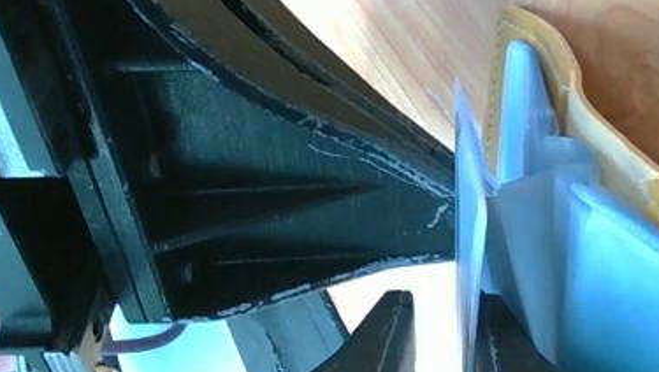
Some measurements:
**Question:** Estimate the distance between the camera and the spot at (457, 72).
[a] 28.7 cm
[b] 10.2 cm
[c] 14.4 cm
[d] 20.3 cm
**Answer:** [d]

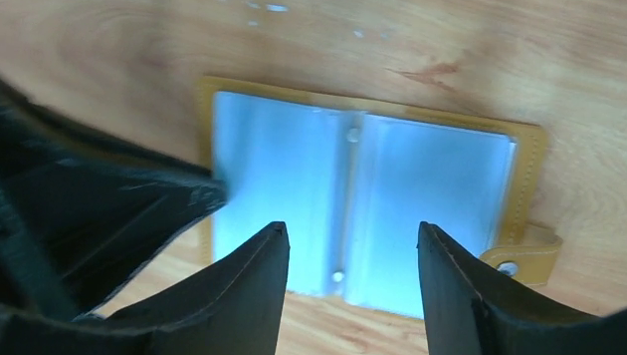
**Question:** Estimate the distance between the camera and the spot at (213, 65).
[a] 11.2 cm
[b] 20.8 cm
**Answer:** [b]

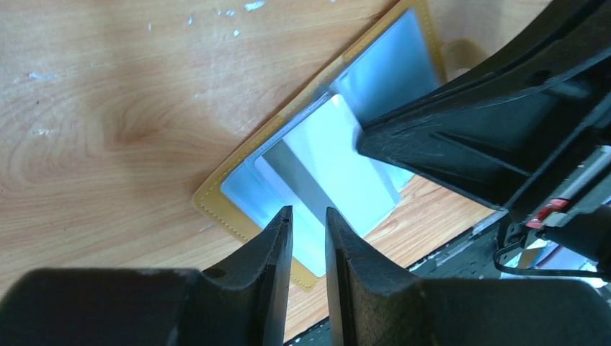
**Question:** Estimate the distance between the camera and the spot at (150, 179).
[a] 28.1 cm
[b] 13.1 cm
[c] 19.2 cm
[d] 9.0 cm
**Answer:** [b]

